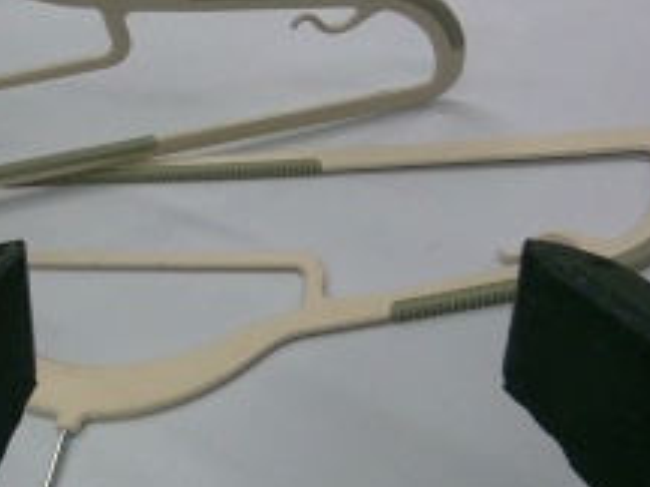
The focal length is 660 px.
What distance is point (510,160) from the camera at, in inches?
Around 11 inches.
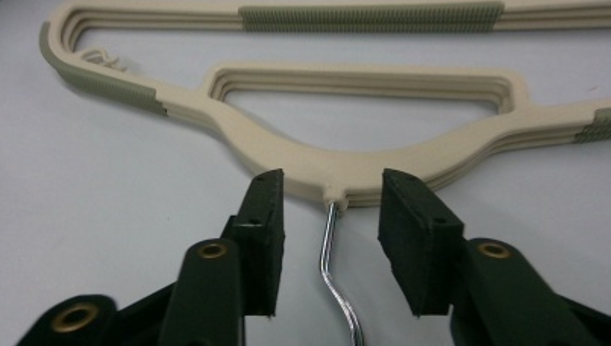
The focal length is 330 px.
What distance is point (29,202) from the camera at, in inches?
Around 7 inches.
